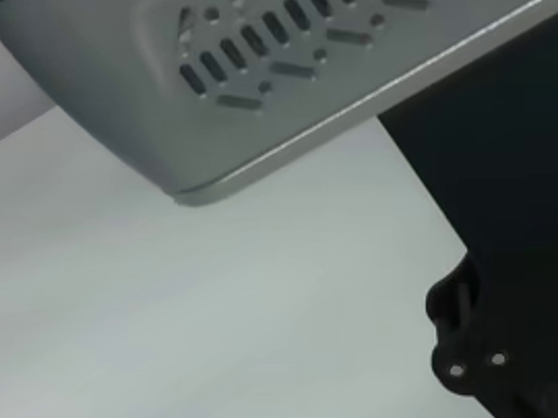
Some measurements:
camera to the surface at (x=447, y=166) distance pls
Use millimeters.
234
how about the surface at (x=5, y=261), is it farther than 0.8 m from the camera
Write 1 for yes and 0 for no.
0
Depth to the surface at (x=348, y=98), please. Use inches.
7.7
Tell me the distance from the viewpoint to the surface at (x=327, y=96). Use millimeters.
194
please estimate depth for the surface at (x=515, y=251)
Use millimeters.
246
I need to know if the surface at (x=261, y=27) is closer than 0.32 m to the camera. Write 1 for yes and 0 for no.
1
